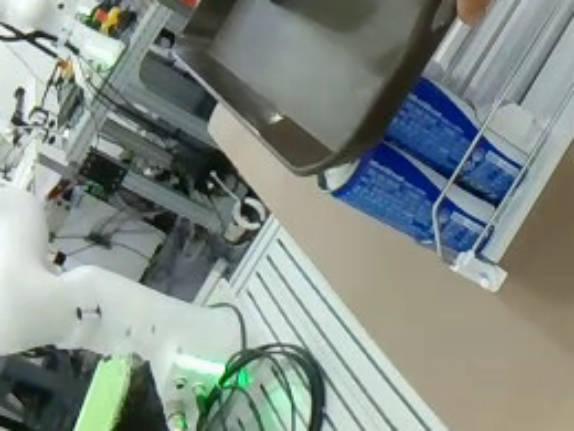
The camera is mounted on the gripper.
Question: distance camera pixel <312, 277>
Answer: ~1.147m

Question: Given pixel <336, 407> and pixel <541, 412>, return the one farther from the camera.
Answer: pixel <336, 407>

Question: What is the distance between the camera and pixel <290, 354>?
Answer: ~1.074m

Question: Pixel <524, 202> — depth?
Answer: ~0.554m

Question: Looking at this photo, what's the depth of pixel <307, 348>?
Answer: ~1.074m

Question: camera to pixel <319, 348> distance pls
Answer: ~1.051m

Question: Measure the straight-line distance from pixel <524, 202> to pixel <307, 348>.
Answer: ~0.570m

